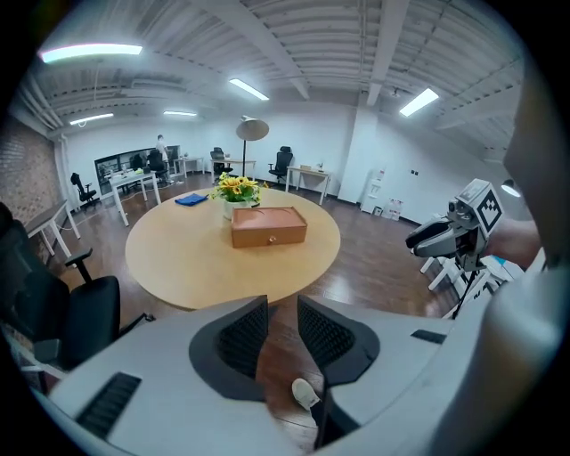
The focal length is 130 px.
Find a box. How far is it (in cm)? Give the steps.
Location: (269, 225)
Endpoints: (230, 228), (306, 224)
Apparent size = sqrt((306 - 230)^2 + (228 - 224)^2) = 76 px
Real size ≈ 23.0 cm
Distance from the camera = focal length * real size / apparent size = 130 * 23.0 / 76 = 39.3 cm
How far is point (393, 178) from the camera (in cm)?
283.9
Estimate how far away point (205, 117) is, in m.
3.782
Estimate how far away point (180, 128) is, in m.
3.416
